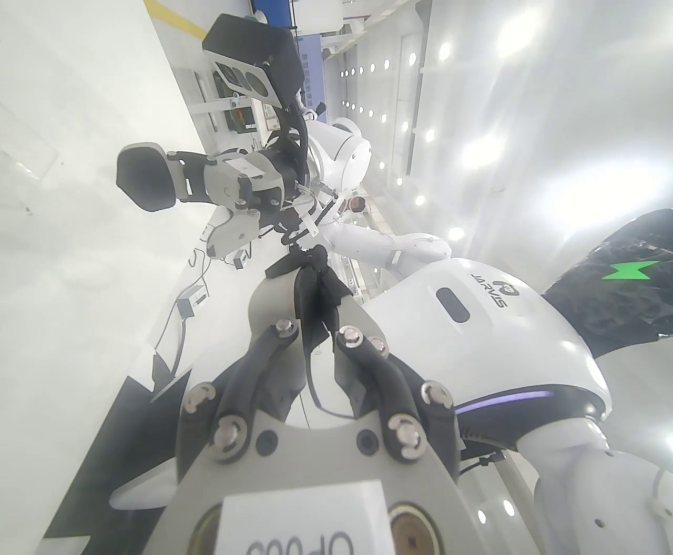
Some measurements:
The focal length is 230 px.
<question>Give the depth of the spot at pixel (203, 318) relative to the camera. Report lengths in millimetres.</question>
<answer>1753 millimetres</answer>
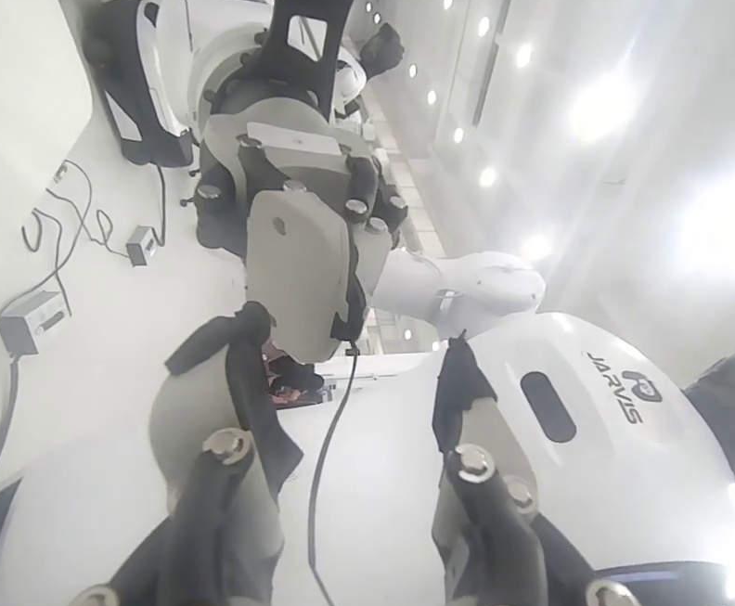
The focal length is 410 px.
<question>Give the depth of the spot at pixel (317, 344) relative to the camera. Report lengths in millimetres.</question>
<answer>142 millimetres</answer>
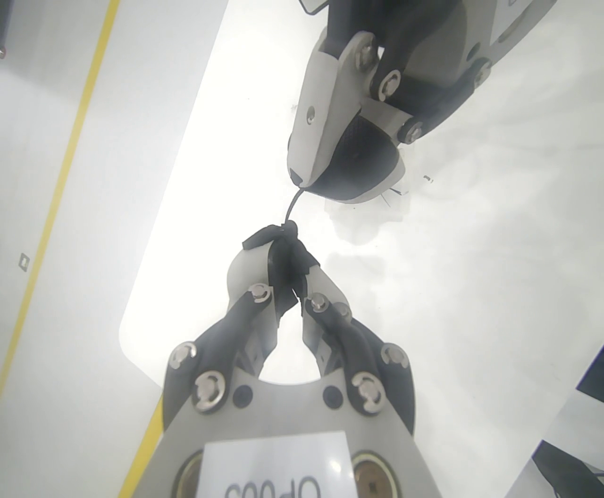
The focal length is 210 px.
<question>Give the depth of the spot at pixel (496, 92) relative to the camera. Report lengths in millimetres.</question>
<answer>237 millimetres</answer>
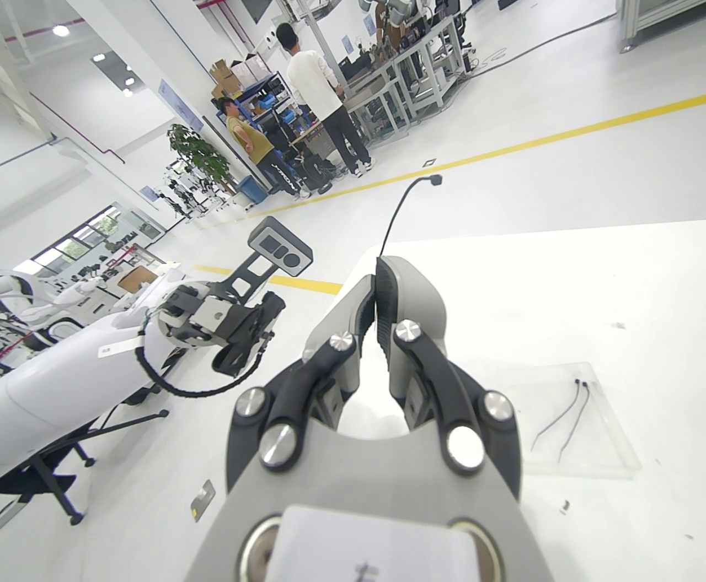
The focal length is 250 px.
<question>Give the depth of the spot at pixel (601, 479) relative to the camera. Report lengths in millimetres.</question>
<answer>230 millimetres</answer>
